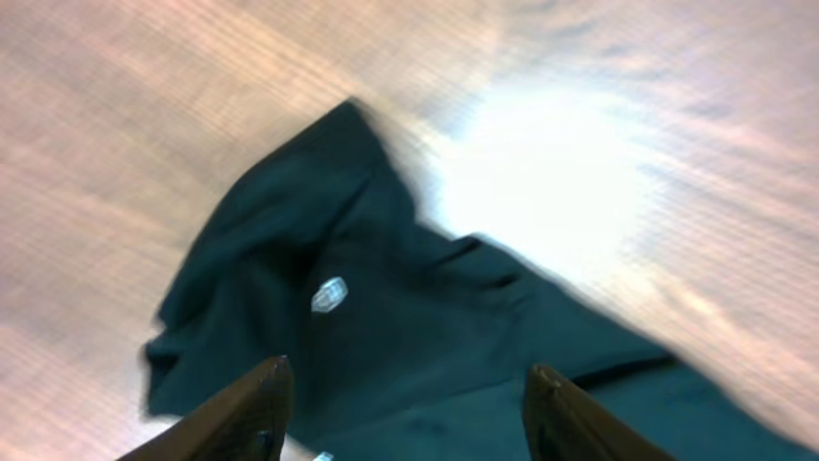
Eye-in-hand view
Relative to my fingers, the small white logo at 330,293 is on my left.
The gripper's remaining advance to be level with the black cloth at 411,363 is 15.5 centimeters.
